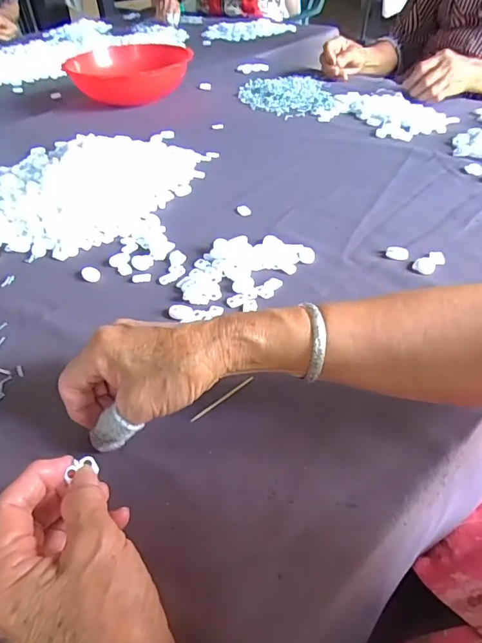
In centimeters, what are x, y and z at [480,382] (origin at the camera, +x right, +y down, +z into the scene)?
(14.7, 3.7, 28.0)

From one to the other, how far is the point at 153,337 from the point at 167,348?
12 mm

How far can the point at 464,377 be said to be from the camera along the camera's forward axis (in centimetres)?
28.0

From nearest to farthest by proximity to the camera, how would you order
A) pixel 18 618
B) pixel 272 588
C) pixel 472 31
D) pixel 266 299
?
pixel 18 618, pixel 272 588, pixel 266 299, pixel 472 31

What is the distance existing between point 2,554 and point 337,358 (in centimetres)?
20.8

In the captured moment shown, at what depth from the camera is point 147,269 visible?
0.487m

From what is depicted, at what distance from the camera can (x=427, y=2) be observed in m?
1.025

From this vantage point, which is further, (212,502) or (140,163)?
(140,163)

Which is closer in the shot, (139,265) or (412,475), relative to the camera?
(412,475)

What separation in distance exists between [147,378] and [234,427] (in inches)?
3.35

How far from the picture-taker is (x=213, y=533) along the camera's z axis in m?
0.281

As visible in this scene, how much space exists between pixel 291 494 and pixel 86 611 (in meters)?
0.145

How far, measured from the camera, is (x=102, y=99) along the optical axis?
83.7cm

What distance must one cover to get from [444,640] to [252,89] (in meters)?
0.925

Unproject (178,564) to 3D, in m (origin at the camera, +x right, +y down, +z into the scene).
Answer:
(-0.037, 0.142, 0.267)

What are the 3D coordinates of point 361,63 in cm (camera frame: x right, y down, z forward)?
(25.6, -55.1, 97.5)

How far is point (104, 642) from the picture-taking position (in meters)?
0.187

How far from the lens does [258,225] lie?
54.3 centimetres

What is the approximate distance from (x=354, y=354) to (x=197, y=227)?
1.039ft

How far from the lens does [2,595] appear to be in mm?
200

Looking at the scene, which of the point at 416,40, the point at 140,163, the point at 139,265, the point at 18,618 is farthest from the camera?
the point at 416,40

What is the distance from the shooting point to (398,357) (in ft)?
0.935

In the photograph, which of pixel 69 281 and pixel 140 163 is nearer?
pixel 69 281
